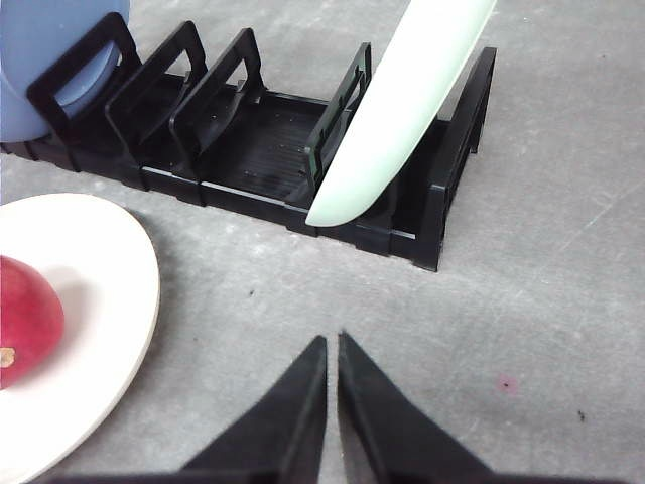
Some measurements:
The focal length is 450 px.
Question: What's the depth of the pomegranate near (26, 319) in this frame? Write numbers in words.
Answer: Ten inches.

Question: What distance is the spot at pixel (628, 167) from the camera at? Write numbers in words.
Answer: Twelve inches.

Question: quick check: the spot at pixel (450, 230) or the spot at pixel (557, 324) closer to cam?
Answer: The spot at pixel (557, 324).

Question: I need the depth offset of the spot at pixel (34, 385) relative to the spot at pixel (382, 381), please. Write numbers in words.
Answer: Seven inches.

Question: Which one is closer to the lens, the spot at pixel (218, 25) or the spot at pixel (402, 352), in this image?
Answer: The spot at pixel (402, 352).

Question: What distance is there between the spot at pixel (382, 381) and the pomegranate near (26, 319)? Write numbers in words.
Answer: Nine inches.

